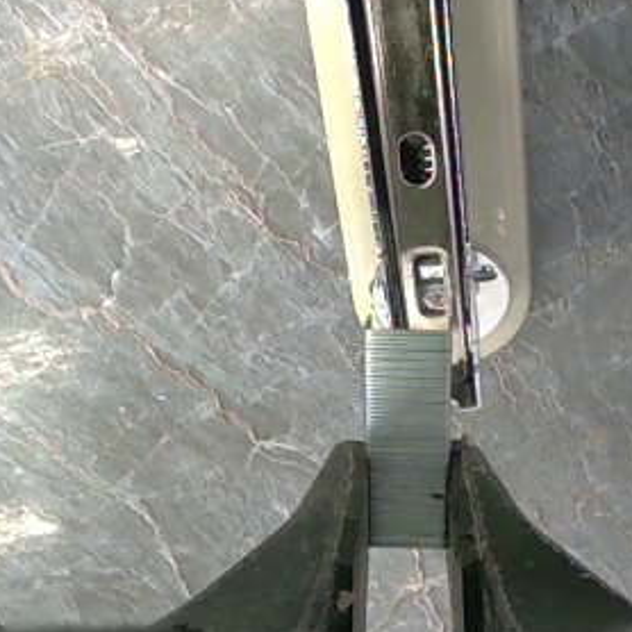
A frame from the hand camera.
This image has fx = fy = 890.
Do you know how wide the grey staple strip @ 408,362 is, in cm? Approximately 1.2 centimetres.
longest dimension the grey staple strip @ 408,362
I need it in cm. Somewhere around 3.5 centimetres.
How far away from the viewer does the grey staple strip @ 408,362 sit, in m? 0.132 metres or so.
